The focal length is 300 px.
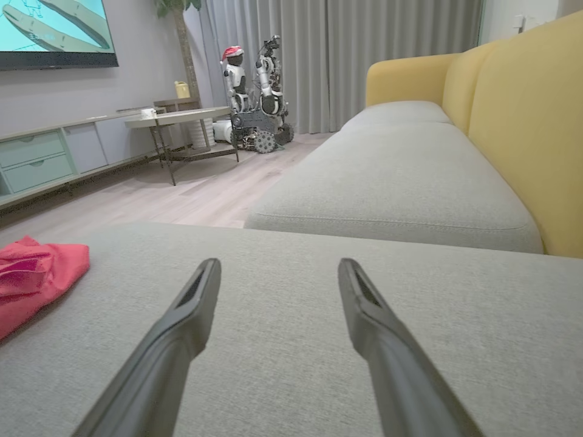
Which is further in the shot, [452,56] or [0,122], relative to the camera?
[452,56]

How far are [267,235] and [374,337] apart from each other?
14.63 inches

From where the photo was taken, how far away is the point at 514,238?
0.502 meters

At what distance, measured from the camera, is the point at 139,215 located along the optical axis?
1.624 m

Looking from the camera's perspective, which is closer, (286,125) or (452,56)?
(452,56)

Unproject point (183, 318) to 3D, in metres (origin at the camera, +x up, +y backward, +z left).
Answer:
(-0.027, -0.078, 0.029)

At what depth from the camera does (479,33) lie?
9.197 feet

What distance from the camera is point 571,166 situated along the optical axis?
0.486 m

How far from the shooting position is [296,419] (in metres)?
0.179

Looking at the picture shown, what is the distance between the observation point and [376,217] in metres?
0.558

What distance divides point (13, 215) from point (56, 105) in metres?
0.876

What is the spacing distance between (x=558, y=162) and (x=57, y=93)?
2847 millimetres

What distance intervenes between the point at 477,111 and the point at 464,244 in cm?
90.7

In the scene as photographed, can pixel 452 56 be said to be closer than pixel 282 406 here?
No

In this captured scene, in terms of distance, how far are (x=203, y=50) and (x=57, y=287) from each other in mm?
4078

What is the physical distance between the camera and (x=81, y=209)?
181.6cm

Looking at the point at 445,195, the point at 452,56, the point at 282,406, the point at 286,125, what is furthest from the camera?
the point at 286,125

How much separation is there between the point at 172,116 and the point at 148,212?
0.714 meters

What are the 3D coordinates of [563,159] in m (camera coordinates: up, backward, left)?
(0.096, -0.509, -0.448)

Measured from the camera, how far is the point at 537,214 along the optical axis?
0.572 m

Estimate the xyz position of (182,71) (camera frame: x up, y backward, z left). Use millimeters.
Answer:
(1635, -3407, 1218)

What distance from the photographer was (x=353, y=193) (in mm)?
626

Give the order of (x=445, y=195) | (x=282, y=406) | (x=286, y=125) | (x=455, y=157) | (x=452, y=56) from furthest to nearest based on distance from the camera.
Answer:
(x=286, y=125) → (x=452, y=56) → (x=455, y=157) → (x=445, y=195) → (x=282, y=406)
